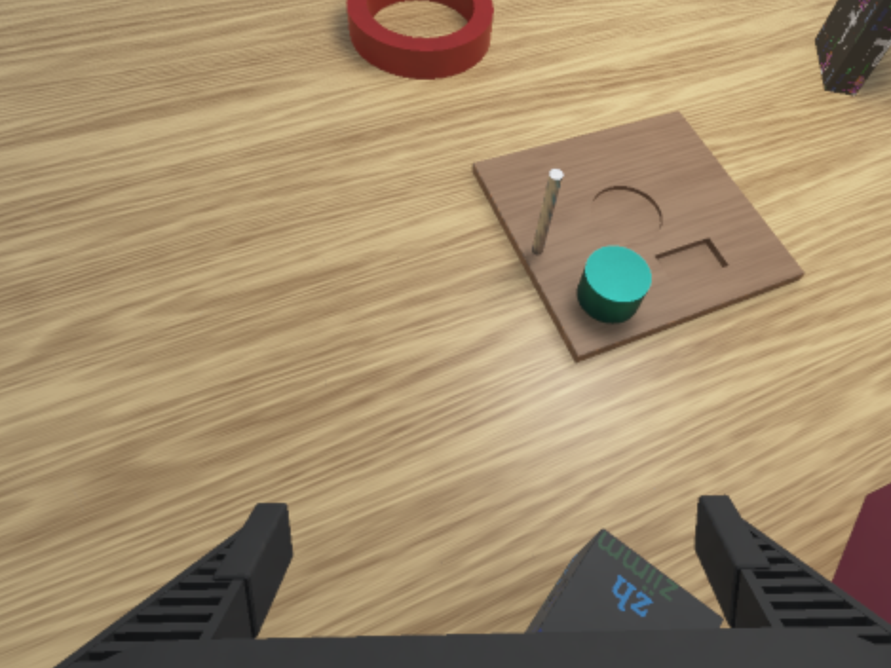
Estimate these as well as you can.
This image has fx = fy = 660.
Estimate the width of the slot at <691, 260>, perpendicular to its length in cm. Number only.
2.2
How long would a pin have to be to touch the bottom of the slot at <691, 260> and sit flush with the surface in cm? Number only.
0.6
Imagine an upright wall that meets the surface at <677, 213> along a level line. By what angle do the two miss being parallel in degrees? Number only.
90
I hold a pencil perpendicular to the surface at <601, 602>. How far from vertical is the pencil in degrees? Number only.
0
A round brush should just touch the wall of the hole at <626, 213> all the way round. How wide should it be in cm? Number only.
4.5
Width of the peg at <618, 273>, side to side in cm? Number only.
3.6
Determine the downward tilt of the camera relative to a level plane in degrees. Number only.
61
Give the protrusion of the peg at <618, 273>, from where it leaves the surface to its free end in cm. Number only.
2.3
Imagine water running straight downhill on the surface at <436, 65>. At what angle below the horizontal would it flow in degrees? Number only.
90
